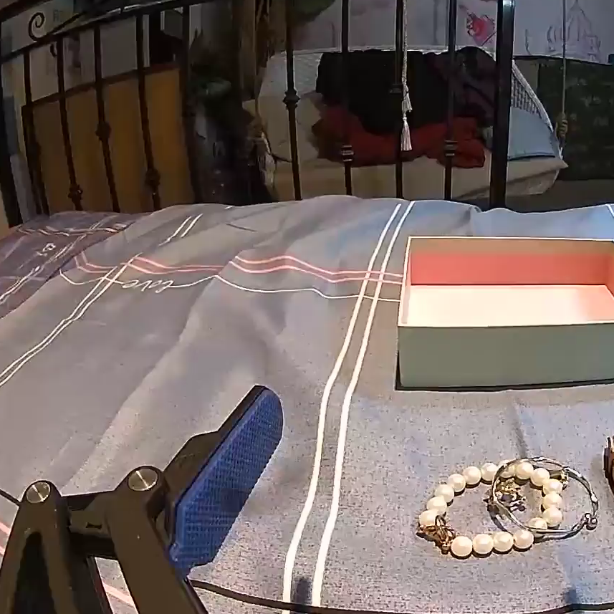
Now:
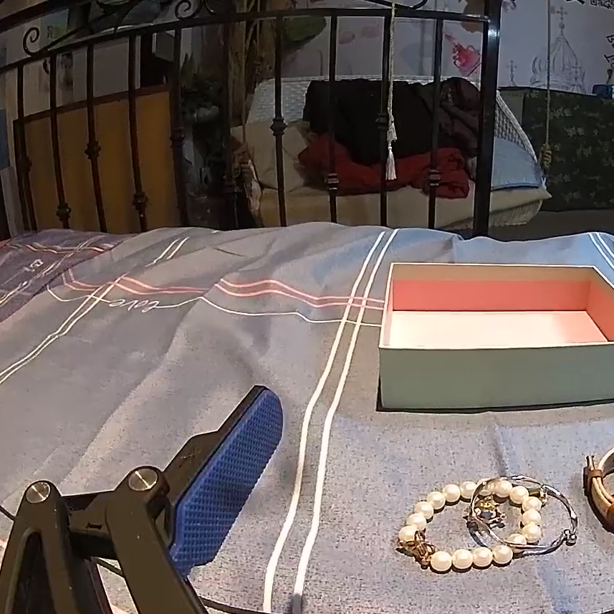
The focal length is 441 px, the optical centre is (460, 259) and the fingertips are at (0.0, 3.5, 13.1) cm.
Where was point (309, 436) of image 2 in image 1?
[327, 417]
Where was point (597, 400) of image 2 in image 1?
out of view
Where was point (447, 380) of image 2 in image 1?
[467, 358]
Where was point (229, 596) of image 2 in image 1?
[249, 585]
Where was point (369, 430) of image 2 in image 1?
[388, 410]
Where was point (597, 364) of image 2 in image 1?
out of view
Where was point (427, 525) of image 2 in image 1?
[448, 508]
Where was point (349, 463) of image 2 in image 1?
[368, 445]
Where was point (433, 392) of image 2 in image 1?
[452, 371]
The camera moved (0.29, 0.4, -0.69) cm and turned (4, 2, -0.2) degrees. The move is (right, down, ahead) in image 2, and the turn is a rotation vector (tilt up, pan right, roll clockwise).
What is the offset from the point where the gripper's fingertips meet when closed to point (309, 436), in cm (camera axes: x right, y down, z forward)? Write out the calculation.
Same point in image 1: (327, 417)
Lens distortion: too large to triangulate
Estimated depth ≈ 23.3 cm
Right of the camera ≈ -8.9 cm
Down from the camera ≈ 10.4 cm
Offset = (right, down, depth) - fingertips = (-8.9, 10.4, 23.3) - (0.0, 3.5, 13.1) = (-8.9, 6.9, 10.2) cm
Would closing now pinch that exact spot? no
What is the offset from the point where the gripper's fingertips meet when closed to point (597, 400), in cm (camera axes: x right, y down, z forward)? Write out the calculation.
Same point in image 1: out of view, so can't triangulate
Estimated depth ≈ 29.4 cm
Right of the camera ≈ 9.8 cm
Down from the camera ≈ 10.0 cm
Offset = (right, down, depth) - fingertips = (9.8, 10.0, 29.4) - (0.0, 3.5, 13.1) = (9.8, 6.5, 16.3) cm
Would closing now pinch that exact spot? no
